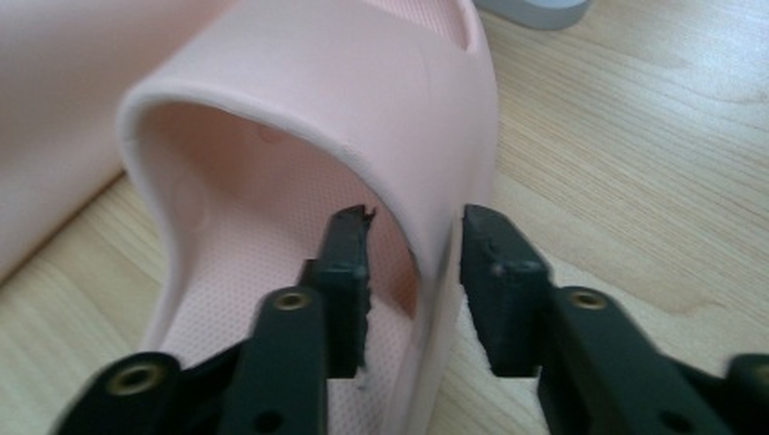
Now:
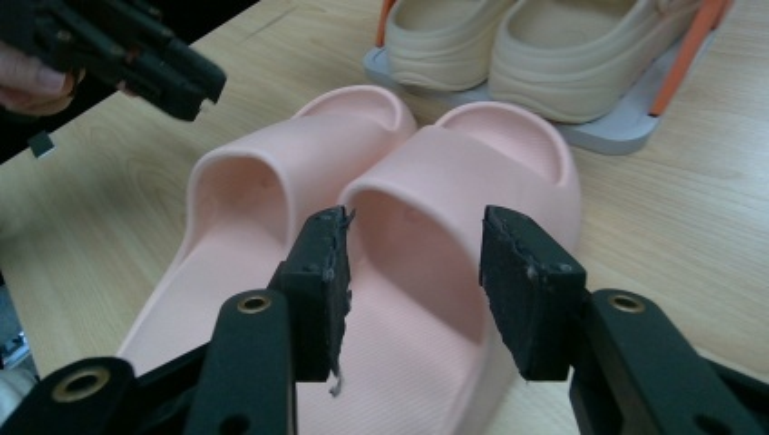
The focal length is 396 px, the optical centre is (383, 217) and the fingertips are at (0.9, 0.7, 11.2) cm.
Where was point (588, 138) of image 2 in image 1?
[511, 4]
